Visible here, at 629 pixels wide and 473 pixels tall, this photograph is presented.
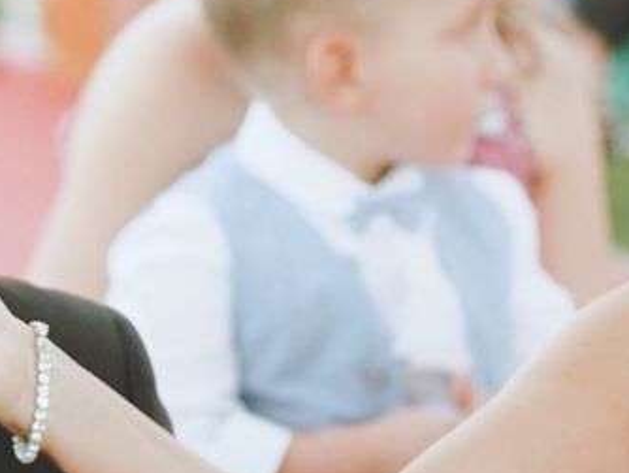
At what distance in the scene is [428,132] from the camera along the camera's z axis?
14.2ft

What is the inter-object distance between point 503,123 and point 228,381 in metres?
1.01

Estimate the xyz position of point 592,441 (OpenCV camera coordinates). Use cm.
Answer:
(24, 18, 304)

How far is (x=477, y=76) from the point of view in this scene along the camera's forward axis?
438 cm

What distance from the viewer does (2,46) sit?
1696 centimetres

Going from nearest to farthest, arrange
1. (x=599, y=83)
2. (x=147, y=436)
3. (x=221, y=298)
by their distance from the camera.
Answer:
1. (x=147, y=436)
2. (x=221, y=298)
3. (x=599, y=83)

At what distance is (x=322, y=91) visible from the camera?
4330 millimetres

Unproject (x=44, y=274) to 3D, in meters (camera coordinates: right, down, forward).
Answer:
(-0.35, 0.05, 4.55)

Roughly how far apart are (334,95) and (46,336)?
1.63 metres

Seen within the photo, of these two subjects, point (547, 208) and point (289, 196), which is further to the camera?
point (547, 208)

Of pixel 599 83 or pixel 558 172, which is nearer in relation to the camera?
pixel 558 172

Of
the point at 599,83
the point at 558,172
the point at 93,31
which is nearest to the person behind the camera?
the point at 558,172

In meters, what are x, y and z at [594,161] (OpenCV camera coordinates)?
(0.41, -0.11, 5.03)

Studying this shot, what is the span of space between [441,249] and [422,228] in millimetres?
35

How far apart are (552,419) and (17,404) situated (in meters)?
0.61

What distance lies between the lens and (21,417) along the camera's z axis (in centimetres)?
263

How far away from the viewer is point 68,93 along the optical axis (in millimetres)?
14958

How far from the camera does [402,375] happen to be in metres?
4.15

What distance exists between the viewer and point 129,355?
3.01m

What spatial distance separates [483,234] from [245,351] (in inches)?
18.9

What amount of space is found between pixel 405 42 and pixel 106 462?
1.74 m

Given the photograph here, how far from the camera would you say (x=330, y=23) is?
4367 mm

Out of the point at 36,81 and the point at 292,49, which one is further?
the point at 36,81
